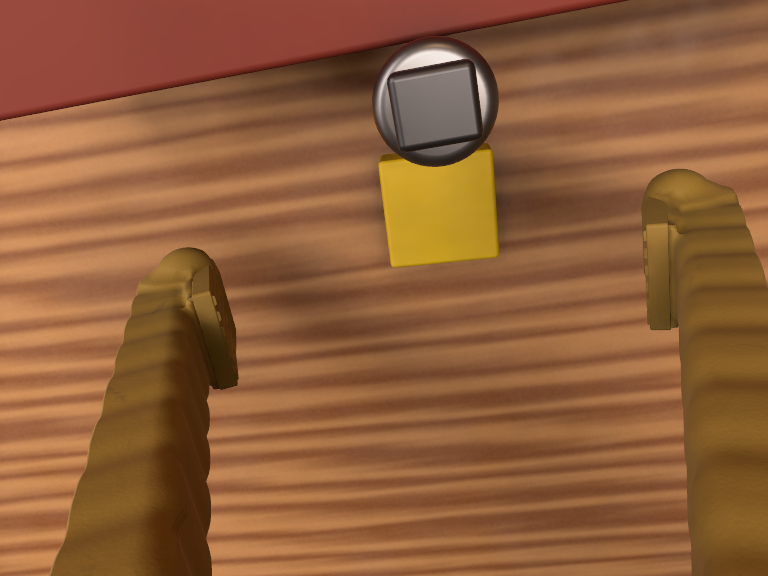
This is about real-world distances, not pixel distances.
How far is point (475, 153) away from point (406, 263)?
5.8 centimetres

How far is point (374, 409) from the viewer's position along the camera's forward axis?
35.9cm

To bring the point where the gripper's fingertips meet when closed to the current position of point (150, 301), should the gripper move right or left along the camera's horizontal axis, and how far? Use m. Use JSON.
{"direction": "left", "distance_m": 0.086}

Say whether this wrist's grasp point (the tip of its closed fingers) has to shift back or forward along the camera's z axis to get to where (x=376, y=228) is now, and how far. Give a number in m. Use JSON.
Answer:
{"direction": "forward", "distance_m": 0.089}

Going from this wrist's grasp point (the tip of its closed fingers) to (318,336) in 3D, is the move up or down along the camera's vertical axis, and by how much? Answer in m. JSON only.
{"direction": "down", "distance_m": 0.033}

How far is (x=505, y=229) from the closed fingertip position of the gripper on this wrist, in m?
0.098

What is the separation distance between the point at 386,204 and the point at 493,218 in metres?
0.048

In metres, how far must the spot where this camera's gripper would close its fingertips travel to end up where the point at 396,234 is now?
0.073

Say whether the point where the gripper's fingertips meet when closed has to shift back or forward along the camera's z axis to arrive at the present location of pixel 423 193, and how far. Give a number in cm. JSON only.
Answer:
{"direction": "forward", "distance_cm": 6.3}

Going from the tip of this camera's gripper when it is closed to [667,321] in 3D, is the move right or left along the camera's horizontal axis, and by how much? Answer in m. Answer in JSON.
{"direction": "right", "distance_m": 0.066}

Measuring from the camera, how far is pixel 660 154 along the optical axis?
0.302 metres

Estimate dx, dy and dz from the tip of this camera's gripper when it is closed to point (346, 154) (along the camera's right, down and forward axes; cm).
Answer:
(-3.2, -5.3, 7.6)

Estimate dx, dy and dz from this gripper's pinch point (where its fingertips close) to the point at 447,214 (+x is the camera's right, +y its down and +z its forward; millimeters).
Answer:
(13, -25, 66)

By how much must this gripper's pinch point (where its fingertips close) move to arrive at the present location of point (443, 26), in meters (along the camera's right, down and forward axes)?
(-0.001, -0.055, -0.072)

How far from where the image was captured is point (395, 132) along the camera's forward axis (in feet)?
0.510

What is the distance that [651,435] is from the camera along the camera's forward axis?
0.356 metres

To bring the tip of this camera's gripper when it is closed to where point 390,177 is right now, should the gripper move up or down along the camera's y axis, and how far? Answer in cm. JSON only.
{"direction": "up", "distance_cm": 4.0}

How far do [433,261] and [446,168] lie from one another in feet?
0.141

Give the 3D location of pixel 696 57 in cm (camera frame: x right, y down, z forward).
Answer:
(13.3, -9.8, 28.6)

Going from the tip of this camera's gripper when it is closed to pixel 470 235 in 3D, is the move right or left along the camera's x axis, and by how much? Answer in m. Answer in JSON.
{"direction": "right", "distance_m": 0.024}
